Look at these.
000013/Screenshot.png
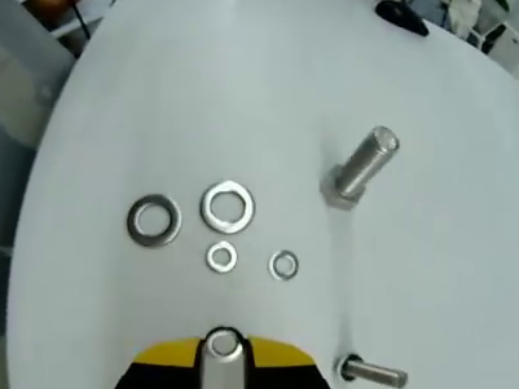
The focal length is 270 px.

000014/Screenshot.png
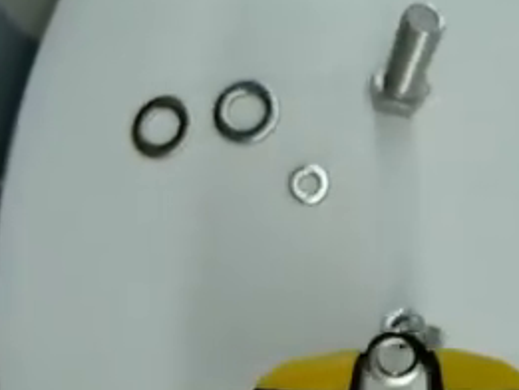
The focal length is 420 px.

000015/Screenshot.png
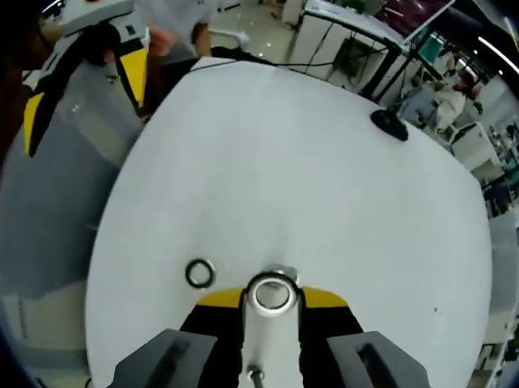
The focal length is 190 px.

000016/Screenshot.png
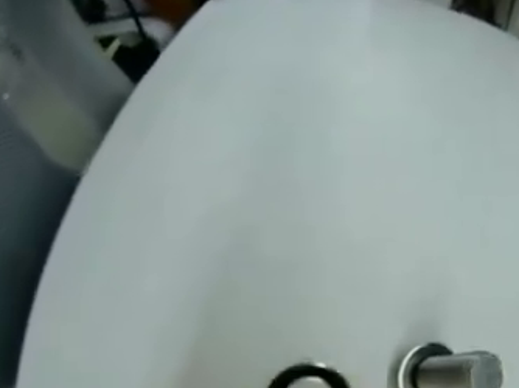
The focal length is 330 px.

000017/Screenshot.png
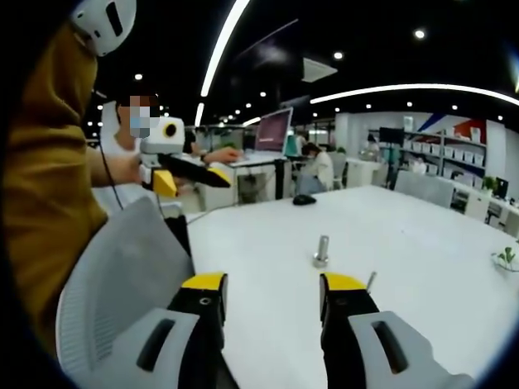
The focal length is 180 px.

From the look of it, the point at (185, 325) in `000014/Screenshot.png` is 201 mm from the camera.
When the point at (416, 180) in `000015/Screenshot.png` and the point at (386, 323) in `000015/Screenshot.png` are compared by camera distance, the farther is the point at (416, 180) in `000015/Screenshot.png`.
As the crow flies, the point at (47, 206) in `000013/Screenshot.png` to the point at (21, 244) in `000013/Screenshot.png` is 36 mm.
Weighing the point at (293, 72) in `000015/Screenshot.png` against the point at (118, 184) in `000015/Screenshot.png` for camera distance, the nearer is the point at (118, 184) in `000015/Screenshot.png`.
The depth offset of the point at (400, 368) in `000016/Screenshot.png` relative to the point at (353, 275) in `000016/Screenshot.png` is -34 mm.
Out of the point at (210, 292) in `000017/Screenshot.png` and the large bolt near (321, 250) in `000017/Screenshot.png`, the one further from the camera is the large bolt near (321, 250) in `000017/Screenshot.png`.
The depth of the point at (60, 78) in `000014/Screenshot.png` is 248 mm.
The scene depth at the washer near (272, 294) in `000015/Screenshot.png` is 196 mm.
